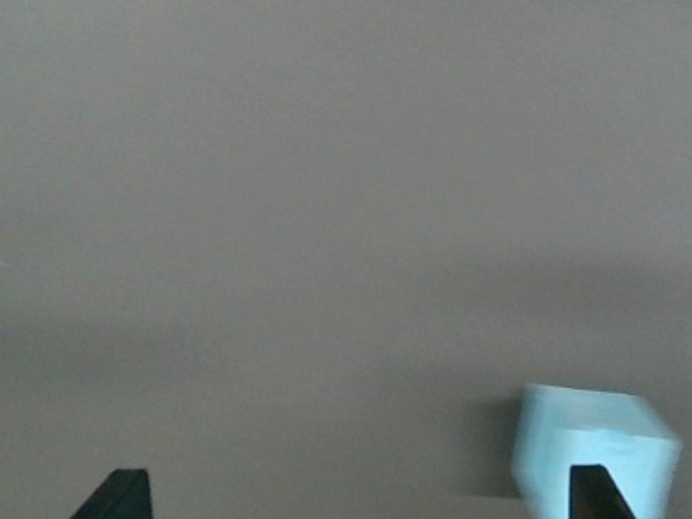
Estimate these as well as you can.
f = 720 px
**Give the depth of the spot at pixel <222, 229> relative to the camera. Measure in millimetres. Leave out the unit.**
404

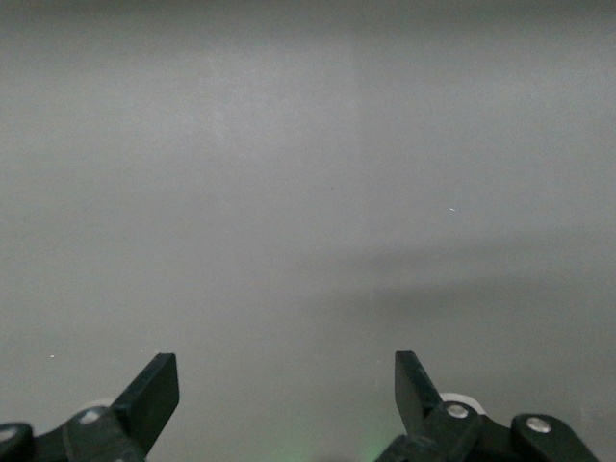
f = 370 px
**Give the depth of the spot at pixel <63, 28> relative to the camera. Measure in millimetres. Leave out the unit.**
548

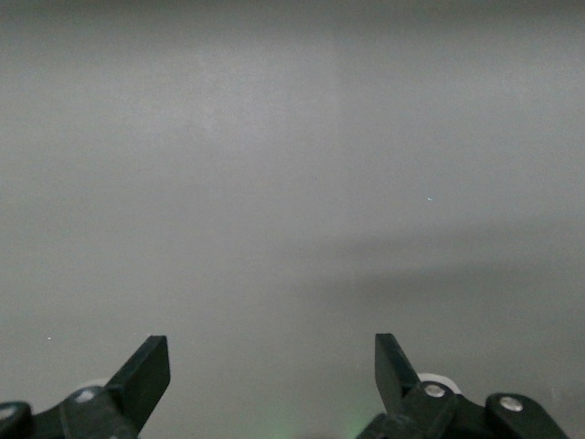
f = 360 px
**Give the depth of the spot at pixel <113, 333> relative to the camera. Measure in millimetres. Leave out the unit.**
644

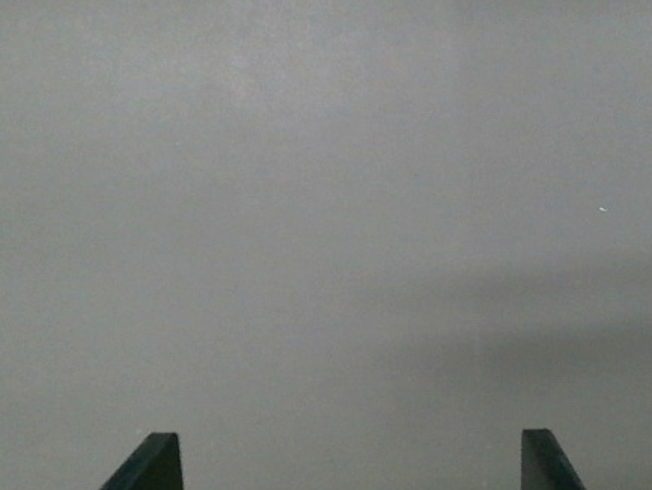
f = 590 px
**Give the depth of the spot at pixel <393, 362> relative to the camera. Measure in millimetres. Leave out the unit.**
617

